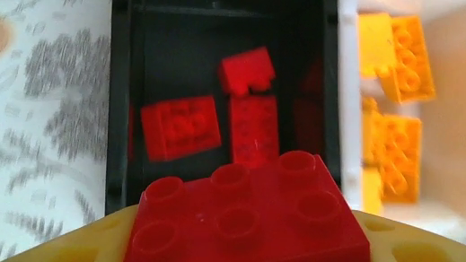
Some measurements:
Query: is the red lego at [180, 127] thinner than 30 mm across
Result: No
